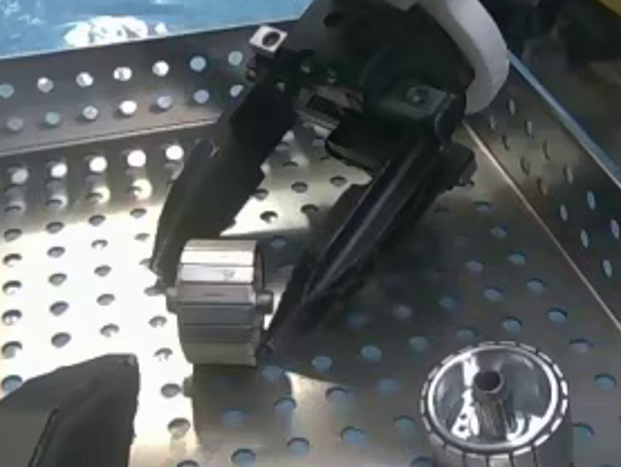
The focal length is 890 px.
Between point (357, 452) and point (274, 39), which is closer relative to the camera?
point (357, 452)

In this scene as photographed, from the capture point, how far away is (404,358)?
9.81 inches

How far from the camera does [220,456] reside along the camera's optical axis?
224 millimetres

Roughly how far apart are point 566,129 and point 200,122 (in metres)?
0.142

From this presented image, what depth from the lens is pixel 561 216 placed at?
28.6 cm

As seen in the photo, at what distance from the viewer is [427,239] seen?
0.955 ft

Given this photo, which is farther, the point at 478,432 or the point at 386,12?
the point at 386,12

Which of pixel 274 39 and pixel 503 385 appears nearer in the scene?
pixel 503 385

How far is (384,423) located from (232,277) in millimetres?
57

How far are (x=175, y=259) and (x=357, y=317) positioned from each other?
0.061 meters

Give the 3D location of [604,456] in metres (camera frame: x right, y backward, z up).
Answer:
(0.074, -0.218, -0.057)

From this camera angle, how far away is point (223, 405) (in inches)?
9.35

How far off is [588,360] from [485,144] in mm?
113

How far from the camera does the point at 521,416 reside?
210 millimetres

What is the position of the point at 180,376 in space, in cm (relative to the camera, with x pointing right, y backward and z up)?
(-3.7, -24.8, -4.1)

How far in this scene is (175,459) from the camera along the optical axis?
0.224 metres

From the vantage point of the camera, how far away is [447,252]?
285 mm

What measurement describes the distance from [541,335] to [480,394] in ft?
0.179

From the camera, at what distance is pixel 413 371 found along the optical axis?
0.801 feet

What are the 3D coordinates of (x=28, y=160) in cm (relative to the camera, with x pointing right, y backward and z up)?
(-10.8, -33.5, 2.7)
